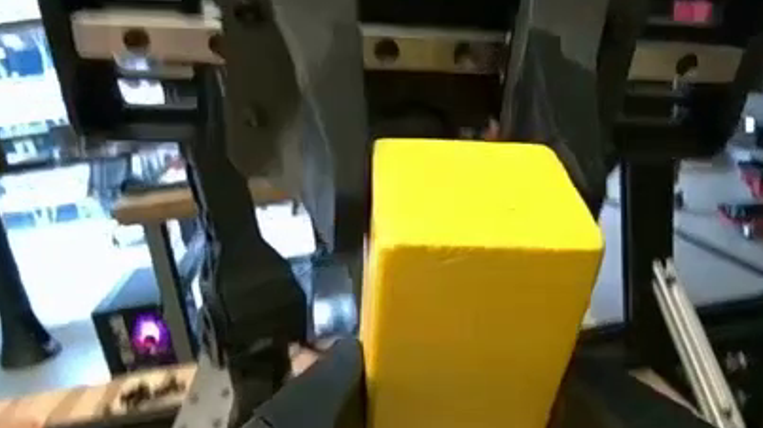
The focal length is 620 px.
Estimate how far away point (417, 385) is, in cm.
9.0
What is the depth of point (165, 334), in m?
2.051
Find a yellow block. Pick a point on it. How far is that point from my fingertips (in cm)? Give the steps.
Where the fingertips would meet: at (456, 368), depth ≈ 11.0 cm
Yellow block: at (483, 243), depth ≈ 7.9 cm
Ahead = object depth - fingertip depth = 7.9 - 11.0 = -3.1 cm
Right of the fingertips ≈ 0.1 cm
Down from the fingertips ≈ -2.1 cm
Total distance = √(ahead² + right² + down²) = √((-3.1)² + 0.1² + (-2.1)²) = 3.7 cm
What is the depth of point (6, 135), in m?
3.264
